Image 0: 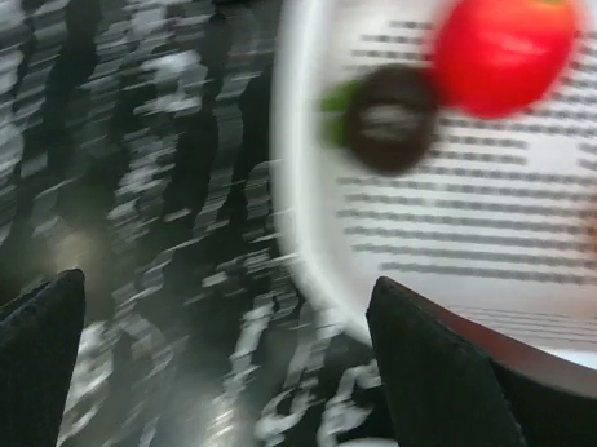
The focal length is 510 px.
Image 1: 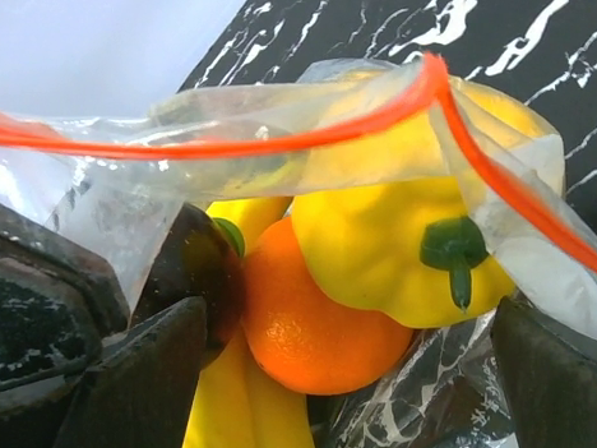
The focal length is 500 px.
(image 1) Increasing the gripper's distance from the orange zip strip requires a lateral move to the left.
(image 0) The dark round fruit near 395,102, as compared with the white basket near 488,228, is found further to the left in the image.
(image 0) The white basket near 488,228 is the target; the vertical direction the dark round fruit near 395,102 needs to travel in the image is down.
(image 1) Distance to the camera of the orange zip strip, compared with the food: closer.
